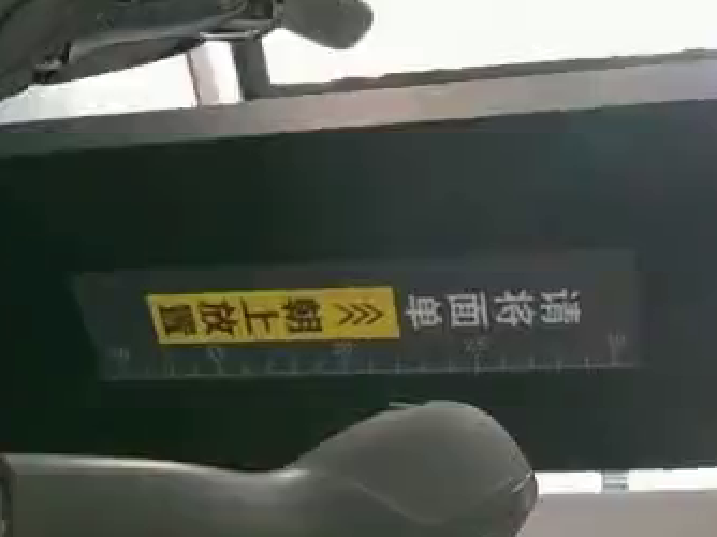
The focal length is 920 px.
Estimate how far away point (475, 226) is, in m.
0.29
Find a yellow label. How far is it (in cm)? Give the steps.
Pixel: (284, 314)
Endpoints: (154, 319), (396, 312)
Size in pixels = √((396 − 154)² + (319 − 312)²) = 242 px
True size ≈ 8.7 cm
Distance from the camera = focal length × true size ÷ size in pixels = 920 × 8.7 ÷ 242 = 33.1 cm
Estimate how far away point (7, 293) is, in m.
0.33
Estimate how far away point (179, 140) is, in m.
0.29
